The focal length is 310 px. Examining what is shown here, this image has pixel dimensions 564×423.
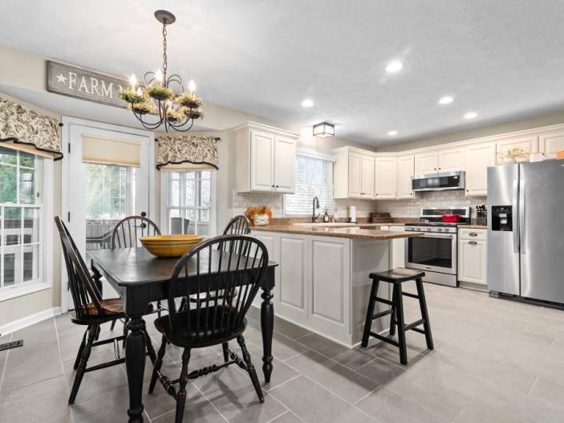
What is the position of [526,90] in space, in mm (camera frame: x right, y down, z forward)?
(2789, -1381, 3543)

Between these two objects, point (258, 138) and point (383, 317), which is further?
point (258, 138)

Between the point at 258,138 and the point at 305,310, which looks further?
the point at 258,138

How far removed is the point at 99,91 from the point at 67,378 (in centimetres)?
256

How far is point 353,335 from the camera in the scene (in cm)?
250

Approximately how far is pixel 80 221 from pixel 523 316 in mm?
4967

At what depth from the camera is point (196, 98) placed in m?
2.18

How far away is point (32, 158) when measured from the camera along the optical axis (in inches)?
125

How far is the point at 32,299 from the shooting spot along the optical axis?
308cm

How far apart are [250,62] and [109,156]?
204 centimetres

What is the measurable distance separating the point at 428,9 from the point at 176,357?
3112mm

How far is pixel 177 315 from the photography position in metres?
1.84

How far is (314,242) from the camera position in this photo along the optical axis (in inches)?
111

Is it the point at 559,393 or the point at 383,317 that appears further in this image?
the point at 383,317

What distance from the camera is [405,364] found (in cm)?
222

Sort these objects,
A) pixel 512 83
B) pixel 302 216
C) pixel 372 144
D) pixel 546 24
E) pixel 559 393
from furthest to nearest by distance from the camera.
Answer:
pixel 372 144 > pixel 302 216 > pixel 512 83 > pixel 546 24 > pixel 559 393

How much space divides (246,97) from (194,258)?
2417mm

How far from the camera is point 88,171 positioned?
3532mm

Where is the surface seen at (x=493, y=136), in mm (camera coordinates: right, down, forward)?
(3157, -1124, 4626)

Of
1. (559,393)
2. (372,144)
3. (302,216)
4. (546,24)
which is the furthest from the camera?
(372,144)

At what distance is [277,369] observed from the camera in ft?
7.06

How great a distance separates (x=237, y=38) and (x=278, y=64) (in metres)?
0.57

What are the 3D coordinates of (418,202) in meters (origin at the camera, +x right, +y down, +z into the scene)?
(2.56, -0.17, 5.80)
